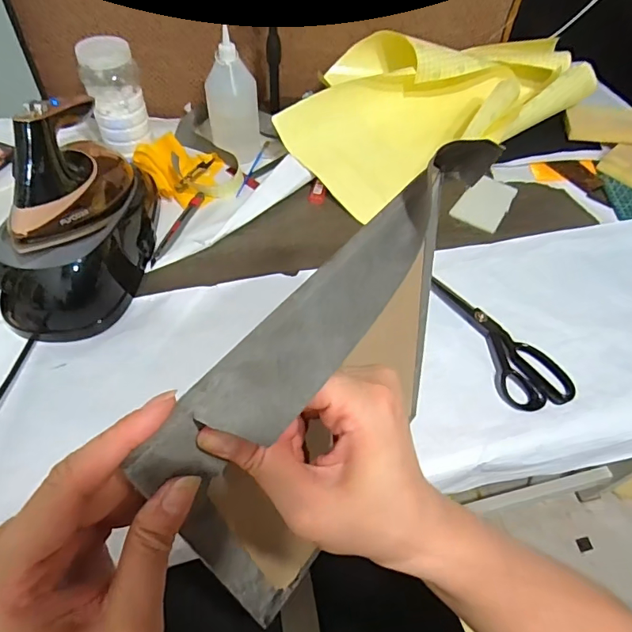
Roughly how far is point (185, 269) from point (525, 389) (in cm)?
45.4

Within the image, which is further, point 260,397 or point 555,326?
point 555,326

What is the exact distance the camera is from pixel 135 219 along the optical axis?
66.0cm

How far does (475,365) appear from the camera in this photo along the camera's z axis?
55.1 cm

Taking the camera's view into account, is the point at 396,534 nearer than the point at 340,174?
Yes

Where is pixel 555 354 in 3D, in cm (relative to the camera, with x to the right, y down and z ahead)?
(29.0, 4.6, 57.1)

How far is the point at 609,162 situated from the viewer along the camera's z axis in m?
0.81

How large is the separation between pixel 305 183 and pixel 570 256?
0.41 meters

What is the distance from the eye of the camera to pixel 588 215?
73.8 centimetres

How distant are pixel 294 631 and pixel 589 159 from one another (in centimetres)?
83.7

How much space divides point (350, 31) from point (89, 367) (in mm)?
707

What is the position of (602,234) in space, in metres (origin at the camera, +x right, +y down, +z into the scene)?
(0.434, -0.123, 0.715)

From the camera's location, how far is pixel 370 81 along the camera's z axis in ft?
2.56

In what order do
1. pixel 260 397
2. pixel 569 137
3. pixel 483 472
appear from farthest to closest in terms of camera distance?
pixel 569 137
pixel 483 472
pixel 260 397

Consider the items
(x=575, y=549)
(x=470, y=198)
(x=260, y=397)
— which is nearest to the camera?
(x=260, y=397)

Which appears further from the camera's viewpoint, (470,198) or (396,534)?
(470,198)

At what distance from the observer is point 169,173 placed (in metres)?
0.72

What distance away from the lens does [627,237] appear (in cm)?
71.2

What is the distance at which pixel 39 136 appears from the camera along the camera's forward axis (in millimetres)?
499

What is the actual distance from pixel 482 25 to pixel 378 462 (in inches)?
36.20

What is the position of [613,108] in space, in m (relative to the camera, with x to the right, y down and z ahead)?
(0.532, -0.372, 0.845)

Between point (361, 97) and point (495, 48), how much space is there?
29.4cm

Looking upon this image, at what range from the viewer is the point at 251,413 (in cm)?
19.5
